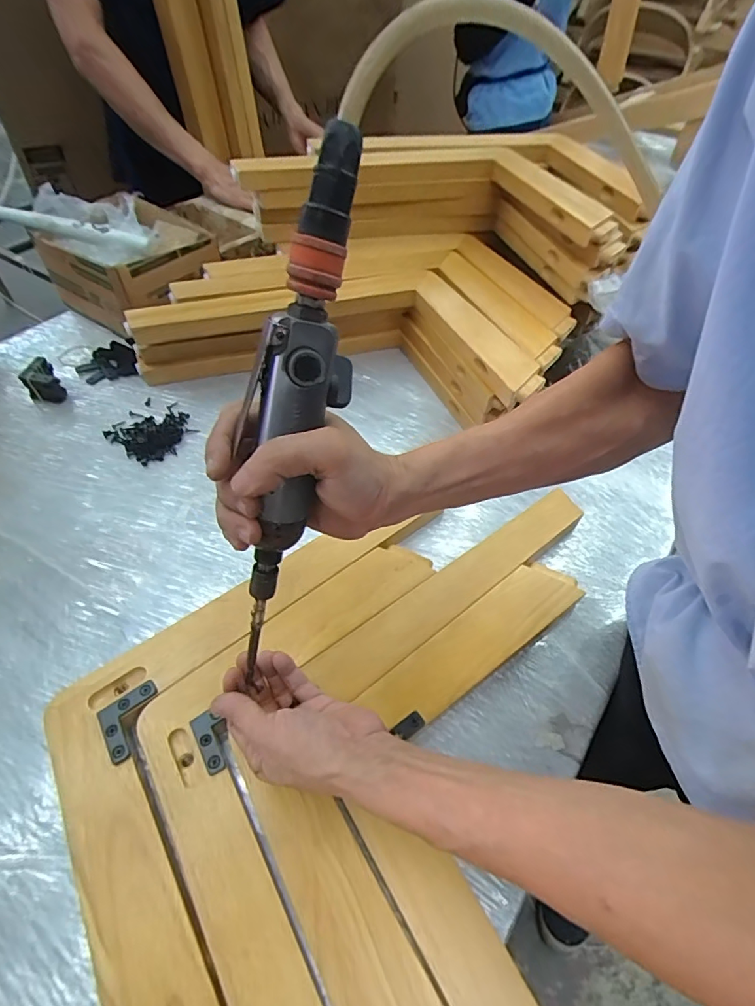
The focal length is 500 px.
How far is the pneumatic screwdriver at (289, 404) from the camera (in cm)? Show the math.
Edge pixels: (339, 119), (250, 683)
Actual size across the view ≈ 33.3 cm
Size in the image = √((339 - 250)² + (683 - 119)²) = 571 px
Depth = focal length · actual size / size in the image = 500 · 33.3 / 571 = 29.2 cm
